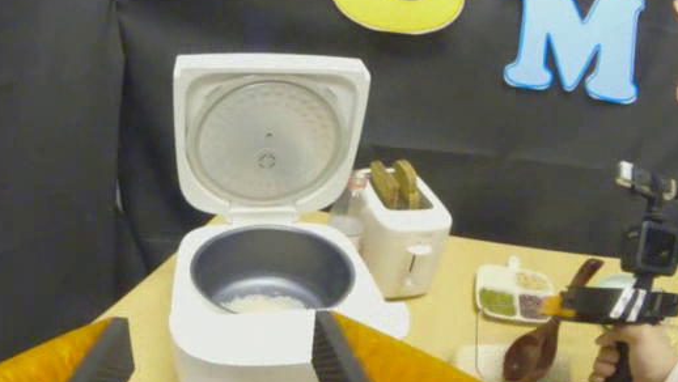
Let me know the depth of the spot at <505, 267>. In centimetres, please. 88.3 cm
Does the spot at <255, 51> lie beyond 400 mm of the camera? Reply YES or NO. YES
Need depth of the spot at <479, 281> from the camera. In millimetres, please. 828 mm
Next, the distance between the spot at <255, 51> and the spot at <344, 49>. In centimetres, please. 22.2 cm
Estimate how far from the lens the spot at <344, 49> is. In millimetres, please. 946 mm
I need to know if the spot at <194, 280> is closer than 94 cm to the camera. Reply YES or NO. YES
